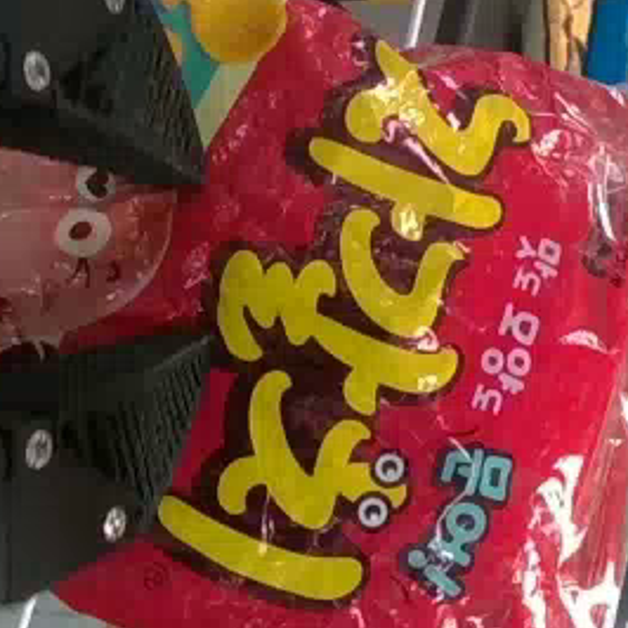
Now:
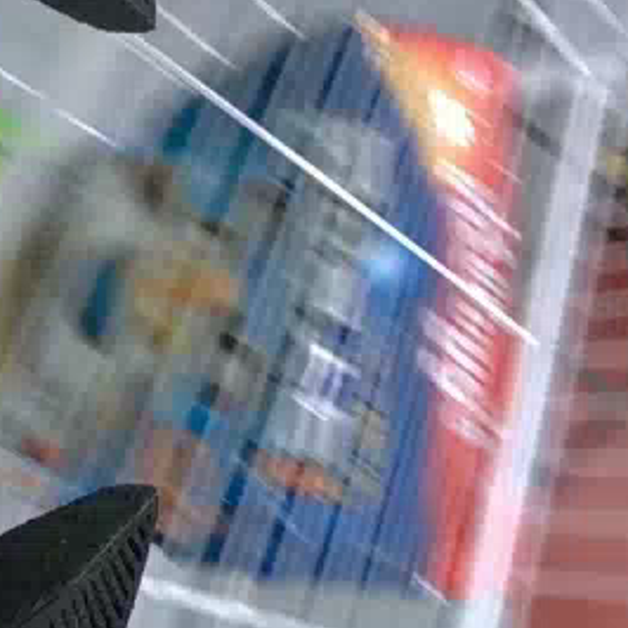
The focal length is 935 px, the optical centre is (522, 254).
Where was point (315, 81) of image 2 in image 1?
out of view
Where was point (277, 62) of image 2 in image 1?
out of view
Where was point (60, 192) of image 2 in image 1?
out of view
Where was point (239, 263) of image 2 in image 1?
out of view
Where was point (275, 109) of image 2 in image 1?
out of view
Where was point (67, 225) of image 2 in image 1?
out of view
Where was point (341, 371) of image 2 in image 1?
out of view
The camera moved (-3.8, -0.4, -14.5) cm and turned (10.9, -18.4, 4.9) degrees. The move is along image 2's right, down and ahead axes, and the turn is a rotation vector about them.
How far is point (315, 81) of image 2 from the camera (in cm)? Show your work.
Match in image 1: out of view, so can't triangulate
Estimated depth ≈ 45.4 cm
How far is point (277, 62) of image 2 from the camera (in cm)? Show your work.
Match in image 1: out of view, so can't triangulate
Estimated depth ≈ 47.2 cm
